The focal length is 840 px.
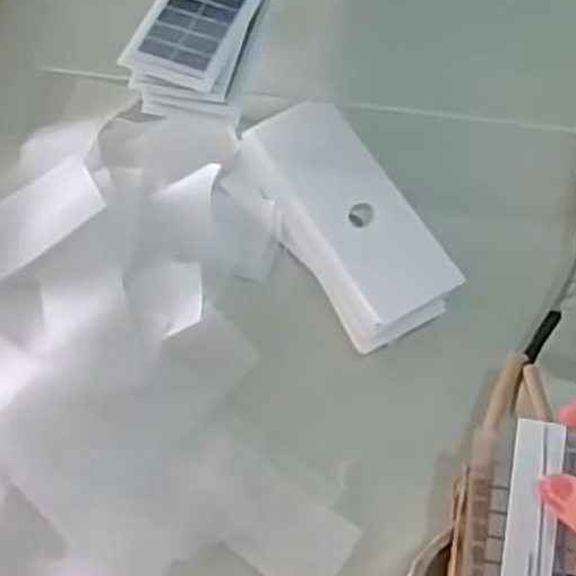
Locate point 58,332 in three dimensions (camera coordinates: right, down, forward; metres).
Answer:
(-0.124, 0.024, 0.448)

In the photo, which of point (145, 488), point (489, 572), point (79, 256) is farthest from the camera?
point (79, 256)

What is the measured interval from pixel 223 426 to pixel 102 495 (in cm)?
7.1

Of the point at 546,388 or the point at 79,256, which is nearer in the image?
the point at 546,388

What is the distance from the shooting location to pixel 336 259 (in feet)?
1.53

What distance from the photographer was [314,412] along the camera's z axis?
0.45m

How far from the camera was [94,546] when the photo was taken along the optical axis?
0.41m

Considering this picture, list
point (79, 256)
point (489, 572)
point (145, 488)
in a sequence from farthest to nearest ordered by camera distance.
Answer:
1. point (79, 256)
2. point (145, 488)
3. point (489, 572)

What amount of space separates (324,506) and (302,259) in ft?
0.45

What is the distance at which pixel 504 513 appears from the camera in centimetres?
37.7

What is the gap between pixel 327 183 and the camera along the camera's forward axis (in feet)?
1.59

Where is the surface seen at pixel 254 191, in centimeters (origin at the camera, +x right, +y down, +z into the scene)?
(-2.0, -5.7, 49.6)

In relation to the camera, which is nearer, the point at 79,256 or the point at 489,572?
the point at 489,572

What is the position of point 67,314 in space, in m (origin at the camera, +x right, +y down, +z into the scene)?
(-0.121, 0.014, 0.455)

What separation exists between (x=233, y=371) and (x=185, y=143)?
14.4cm

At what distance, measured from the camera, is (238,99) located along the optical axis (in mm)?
429

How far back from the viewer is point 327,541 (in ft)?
1.37

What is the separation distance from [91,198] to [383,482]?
223 millimetres

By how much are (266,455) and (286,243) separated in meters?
0.12

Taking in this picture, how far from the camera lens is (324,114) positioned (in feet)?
1.62

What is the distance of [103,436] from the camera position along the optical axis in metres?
0.42
